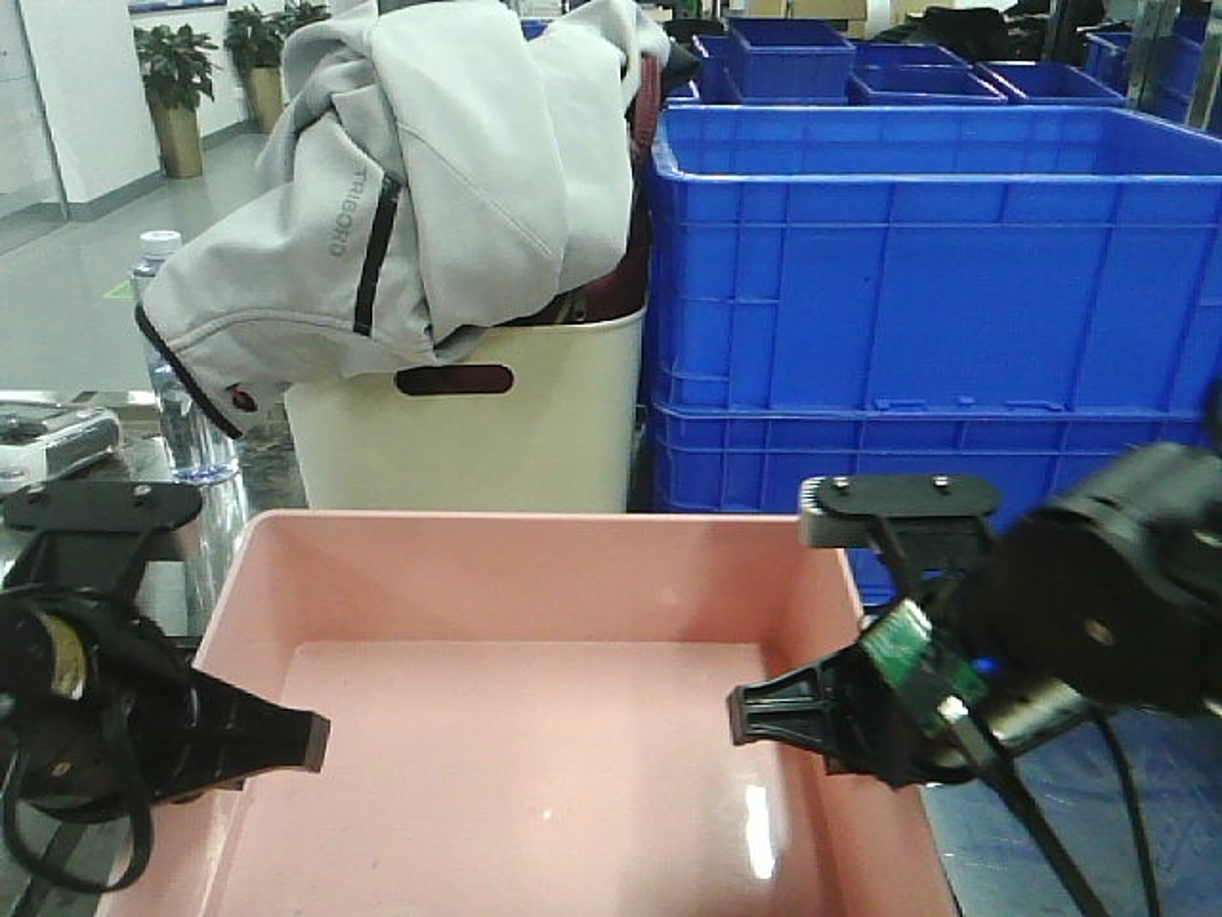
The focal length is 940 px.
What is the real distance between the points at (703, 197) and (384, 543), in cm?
28.6
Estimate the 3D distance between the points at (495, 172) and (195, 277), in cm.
17.2
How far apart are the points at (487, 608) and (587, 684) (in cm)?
7.5
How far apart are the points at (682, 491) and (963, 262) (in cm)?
24.4
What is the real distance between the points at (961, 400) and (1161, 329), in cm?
13.3
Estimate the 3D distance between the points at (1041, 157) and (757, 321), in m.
0.428
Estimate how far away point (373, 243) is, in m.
0.491
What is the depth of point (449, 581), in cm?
54.2
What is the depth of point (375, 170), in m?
0.484
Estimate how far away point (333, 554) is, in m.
0.527
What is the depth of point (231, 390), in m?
0.526
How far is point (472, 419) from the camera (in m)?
0.629
